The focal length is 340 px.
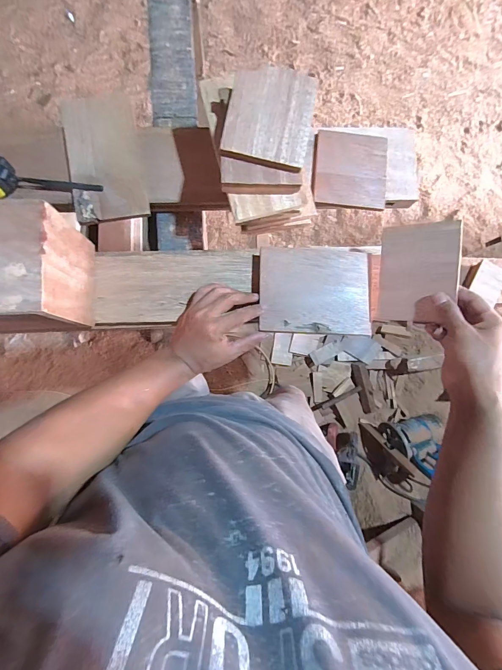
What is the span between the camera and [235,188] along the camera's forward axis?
1.481 ft

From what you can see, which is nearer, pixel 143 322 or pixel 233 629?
pixel 233 629

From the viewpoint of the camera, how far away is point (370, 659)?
169 millimetres

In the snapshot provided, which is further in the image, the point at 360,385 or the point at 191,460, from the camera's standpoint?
the point at 360,385

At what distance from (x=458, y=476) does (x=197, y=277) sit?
1.425 ft

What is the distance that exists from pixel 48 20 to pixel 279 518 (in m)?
1.819

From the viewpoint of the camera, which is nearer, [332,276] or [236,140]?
[236,140]

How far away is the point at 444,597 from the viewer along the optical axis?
351 mm

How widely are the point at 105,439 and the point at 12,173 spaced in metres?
0.432

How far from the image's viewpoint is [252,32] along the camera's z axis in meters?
1.326

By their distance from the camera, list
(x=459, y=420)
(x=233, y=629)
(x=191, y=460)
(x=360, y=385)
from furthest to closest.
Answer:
(x=360, y=385)
(x=459, y=420)
(x=191, y=460)
(x=233, y=629)

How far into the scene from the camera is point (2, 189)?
0.503 meters

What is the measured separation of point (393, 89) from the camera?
54.63 inches

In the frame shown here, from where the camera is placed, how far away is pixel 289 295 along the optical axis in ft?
1.686

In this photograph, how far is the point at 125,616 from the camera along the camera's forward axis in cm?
15.5

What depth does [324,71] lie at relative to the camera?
4.434 feet

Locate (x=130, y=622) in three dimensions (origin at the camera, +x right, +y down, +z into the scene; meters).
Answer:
(-0.055, 0.130, 0.153)

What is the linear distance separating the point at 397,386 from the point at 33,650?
4.434ft

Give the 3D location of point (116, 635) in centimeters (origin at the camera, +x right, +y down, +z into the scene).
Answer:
(-5.9, 13.1, 14.7)

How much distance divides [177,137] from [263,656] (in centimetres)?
62.2

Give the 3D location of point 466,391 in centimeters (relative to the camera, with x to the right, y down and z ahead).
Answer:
(25.6, 6.7, 40.2)

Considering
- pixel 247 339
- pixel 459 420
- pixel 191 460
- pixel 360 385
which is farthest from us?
pixel 360 385

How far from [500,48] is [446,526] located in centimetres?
194.4
